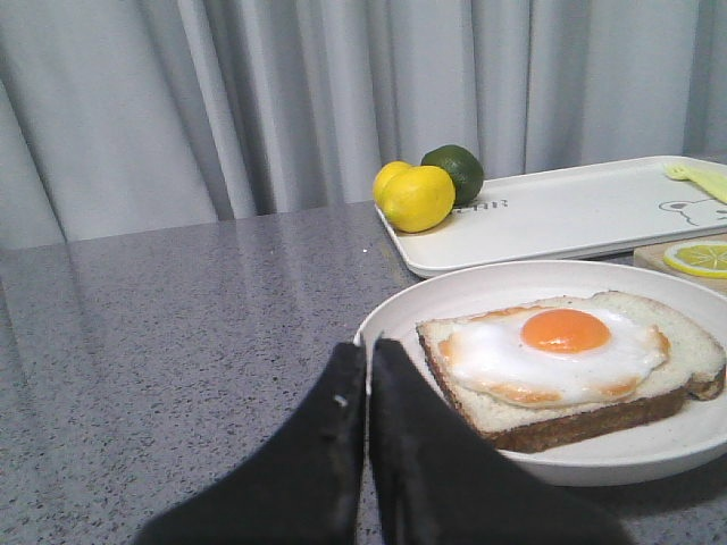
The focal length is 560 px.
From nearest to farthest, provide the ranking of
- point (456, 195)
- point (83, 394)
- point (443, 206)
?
point (83, 394), point (443, 206), point (456, 195)

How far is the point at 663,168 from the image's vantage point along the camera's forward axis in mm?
658

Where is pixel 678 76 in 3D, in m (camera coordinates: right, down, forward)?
(0.411, -0.223, 0.734)

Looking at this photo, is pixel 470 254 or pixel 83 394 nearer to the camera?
pixel 83 394

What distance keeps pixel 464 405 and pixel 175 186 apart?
543 mm

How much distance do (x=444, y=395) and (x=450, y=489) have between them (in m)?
0.220

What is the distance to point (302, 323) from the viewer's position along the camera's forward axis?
396mm

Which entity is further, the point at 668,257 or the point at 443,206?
the point at 443,206

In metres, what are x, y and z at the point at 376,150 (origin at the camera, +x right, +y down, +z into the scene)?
(0.016, -0.126, 0.722)

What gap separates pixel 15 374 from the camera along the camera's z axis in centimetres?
38.0

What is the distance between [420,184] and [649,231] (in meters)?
0.201

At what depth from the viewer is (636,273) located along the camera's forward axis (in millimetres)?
337

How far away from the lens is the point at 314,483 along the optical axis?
6.7 centimetres

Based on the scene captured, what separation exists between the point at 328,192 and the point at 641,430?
0.570 meters

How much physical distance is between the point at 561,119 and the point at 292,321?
20.47 inches

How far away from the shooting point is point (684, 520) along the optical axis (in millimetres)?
195

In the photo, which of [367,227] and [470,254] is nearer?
[470,254]

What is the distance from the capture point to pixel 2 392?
0.358 metres

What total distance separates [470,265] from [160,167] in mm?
433

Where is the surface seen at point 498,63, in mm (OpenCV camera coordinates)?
(166, -229, 696)

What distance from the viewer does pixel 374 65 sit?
0.704m

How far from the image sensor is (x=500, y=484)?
0.066 metres

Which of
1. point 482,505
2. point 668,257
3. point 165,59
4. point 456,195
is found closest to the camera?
point 482,505
